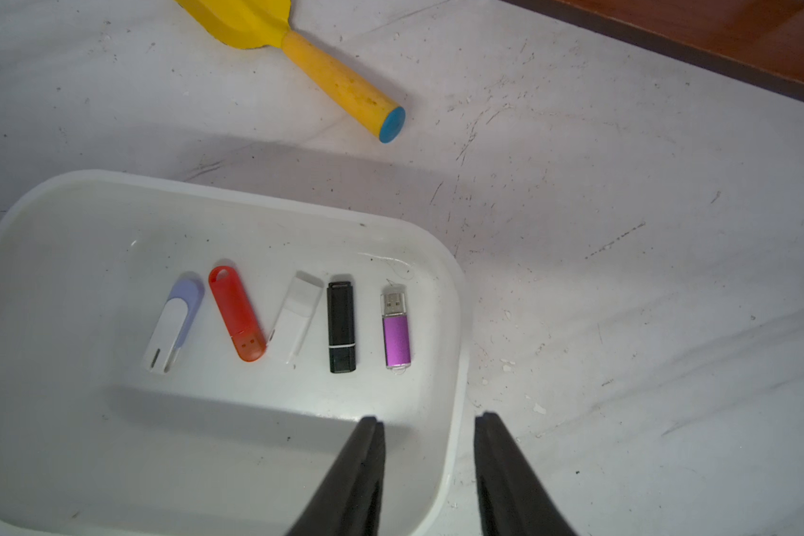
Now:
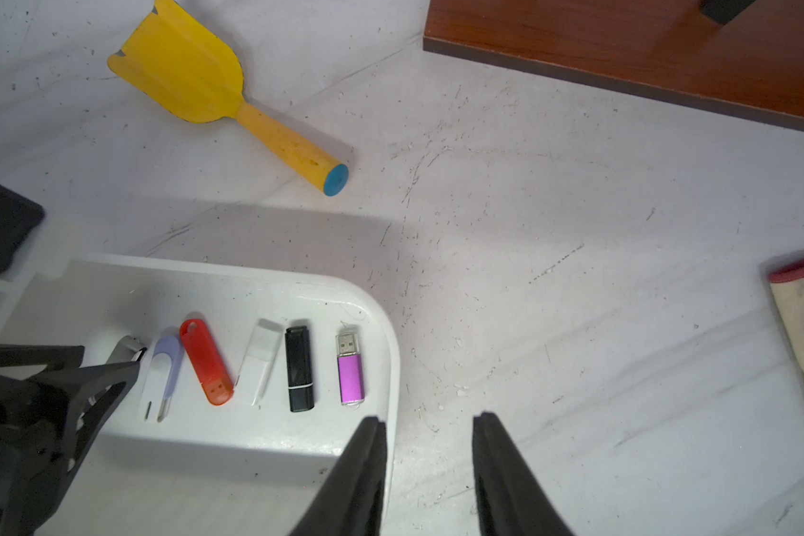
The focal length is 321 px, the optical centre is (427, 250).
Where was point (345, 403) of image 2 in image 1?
[389, 367]
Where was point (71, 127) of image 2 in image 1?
[89, 40]
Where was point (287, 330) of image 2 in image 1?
[330, 285]
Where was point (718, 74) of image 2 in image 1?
[801, 54]
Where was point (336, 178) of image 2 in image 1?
[393, 122]
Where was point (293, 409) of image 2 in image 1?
[333, 370]
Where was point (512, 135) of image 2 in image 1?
[579, 99]
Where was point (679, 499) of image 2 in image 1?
[723, 492]
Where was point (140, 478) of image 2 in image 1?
[154, 434]
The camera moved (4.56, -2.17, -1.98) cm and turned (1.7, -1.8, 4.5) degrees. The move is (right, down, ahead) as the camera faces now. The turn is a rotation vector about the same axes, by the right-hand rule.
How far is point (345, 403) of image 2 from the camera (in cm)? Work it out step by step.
Same point in image 1: (389, 367)
Lens distortion: small, but non-square pixels can throw off triangulation
Depth ≈ 24.0 cm
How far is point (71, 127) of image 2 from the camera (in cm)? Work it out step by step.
Same point in image 1: (89, 40)
Lens distortion: small, but non-square pixels can throw off triangulation
Depth ≈ 26.6 cm
